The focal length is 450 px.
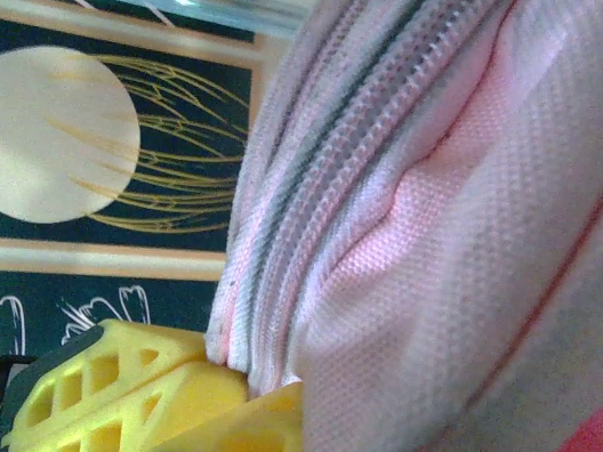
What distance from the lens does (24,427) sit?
11.8 cm

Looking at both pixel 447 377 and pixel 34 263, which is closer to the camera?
pixel 447 377

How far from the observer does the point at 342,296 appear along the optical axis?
0.257ft

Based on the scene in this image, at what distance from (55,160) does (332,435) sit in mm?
683

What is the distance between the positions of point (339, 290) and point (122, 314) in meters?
0.622

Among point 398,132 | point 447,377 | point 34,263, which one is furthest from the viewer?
point 34,263

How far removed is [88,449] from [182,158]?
0.626 m

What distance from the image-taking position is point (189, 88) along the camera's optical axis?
0.715 meters

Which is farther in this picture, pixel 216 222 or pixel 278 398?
pixel 216 222

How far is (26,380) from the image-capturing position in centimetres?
13.1

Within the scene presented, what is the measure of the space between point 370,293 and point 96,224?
2.113 feet

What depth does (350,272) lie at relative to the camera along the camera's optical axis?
8.0 centimetres

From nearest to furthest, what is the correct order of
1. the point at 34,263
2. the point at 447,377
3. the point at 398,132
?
the point at 447,377, the point at 398,132, the point at 34,263

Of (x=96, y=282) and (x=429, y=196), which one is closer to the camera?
(x=429, y=196)

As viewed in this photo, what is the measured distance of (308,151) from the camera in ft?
0.279

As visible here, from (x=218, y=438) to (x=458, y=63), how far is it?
7.2cm

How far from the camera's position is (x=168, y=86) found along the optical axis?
70.6 cm

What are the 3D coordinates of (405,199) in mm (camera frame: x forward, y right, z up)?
(77, 18, 5)

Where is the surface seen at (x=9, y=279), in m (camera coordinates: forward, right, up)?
(0.598, -0.385, -0.070)

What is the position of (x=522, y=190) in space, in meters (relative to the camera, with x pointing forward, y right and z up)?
(0.058, 0.029, 0.005)

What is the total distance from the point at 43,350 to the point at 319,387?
0.643 metres

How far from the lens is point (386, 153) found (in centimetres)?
7.9

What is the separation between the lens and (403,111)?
0.078m
